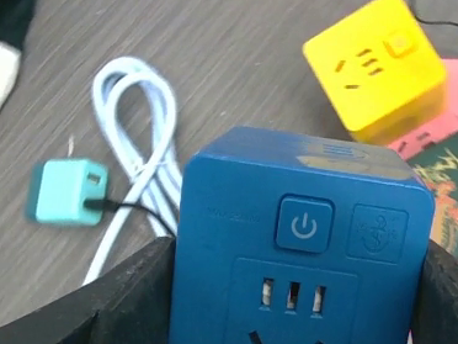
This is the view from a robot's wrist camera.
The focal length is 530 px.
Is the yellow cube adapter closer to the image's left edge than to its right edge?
No
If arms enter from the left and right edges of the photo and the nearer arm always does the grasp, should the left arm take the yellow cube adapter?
No
